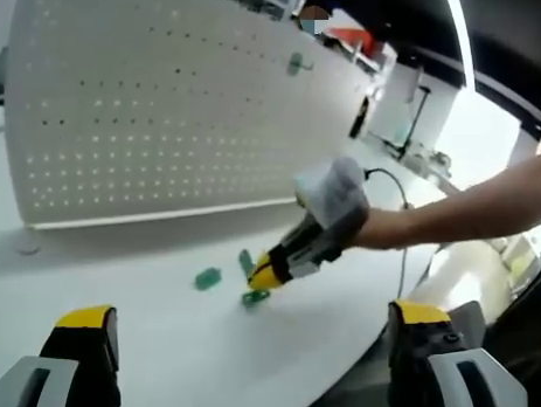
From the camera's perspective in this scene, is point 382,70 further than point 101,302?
Yes

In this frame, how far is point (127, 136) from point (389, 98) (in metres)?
5.45

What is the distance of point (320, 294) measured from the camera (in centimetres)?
40.2

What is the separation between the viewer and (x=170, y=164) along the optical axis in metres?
0.37

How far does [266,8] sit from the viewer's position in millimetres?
2326

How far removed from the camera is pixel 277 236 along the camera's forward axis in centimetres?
49.9

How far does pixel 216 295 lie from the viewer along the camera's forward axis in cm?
33.2

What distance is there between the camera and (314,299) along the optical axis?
38.7 cm

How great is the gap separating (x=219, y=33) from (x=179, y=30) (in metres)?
0.06

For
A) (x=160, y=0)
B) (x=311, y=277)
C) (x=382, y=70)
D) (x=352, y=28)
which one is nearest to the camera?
(x=160, y=0)

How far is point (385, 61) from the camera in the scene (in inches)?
157.70

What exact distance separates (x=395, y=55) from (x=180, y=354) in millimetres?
5845

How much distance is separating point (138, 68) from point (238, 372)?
39.6 centimetres

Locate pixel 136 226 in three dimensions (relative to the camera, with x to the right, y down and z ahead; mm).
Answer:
(-226, 41, 376)

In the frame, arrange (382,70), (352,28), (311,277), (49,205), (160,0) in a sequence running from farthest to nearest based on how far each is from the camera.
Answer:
(382,70) → (352,28) → (311,277) → (49,205) → (160,0)

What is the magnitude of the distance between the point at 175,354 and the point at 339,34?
14.620ft

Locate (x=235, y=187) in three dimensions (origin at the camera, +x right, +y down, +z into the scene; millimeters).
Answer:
(-70, -31, 493)

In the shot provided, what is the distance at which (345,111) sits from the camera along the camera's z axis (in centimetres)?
56.4

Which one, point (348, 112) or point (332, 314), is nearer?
point (332, 314)

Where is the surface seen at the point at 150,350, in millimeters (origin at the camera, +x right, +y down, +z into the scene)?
(-134, 172, 225)

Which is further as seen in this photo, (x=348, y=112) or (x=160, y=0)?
(x=348, y=112)

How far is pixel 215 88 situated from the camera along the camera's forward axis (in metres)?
0.34
